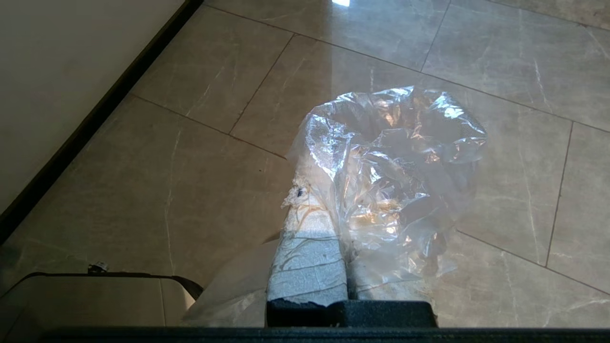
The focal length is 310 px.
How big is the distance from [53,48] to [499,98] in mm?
1135

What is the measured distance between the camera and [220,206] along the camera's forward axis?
0.76 m

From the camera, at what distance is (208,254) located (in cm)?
71.5

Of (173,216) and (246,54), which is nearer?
(173,216)

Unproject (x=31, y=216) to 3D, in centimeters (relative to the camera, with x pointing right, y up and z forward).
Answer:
(-70.2, -11.1, 77.8)

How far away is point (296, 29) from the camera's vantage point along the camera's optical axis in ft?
3.24

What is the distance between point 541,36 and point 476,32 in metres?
0.19

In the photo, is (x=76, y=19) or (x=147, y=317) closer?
(x=147, y=317)

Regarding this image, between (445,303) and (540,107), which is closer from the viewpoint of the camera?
(445,303)

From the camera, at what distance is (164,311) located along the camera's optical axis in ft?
1.36

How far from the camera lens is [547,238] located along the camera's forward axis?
26.92 inches

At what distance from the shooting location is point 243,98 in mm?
890

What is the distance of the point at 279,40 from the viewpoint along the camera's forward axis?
97.4cm

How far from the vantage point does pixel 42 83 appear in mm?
710

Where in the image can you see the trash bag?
[391,167]

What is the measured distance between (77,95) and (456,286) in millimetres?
1038

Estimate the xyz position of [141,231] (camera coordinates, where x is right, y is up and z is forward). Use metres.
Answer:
(-0.400, -0.143, 0.746)

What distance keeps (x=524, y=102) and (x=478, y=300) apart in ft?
1.82
